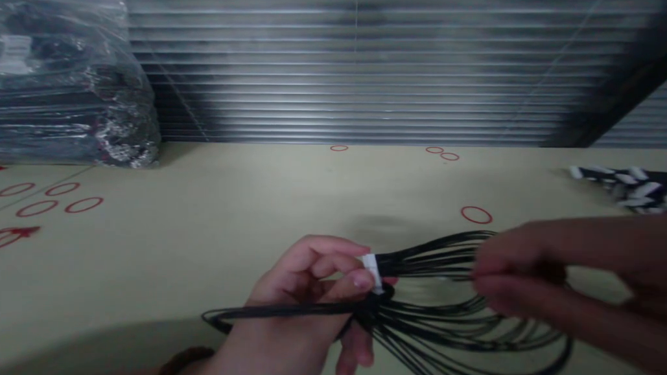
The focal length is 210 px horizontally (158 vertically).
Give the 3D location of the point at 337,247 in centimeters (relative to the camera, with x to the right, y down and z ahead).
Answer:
(0.3, 5.3, 14.3)

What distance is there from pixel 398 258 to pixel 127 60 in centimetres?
51.8

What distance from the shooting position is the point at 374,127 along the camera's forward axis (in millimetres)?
444

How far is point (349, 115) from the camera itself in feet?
1.423

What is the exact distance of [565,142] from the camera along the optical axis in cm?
42.5

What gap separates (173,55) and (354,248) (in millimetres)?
542

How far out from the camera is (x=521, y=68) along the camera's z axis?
341 mm

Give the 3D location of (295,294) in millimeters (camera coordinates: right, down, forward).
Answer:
(-23, 87, 138)

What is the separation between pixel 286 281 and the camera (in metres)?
0.137

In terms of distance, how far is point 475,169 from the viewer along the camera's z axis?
0.361 metres

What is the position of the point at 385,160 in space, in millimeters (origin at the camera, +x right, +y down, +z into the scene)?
(106, -74, 407)

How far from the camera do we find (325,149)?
1.480 feet

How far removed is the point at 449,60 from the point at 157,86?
576 millimetres

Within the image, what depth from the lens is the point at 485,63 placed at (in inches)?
13.31

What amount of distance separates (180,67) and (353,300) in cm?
56.8

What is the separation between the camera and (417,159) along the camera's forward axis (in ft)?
1.337
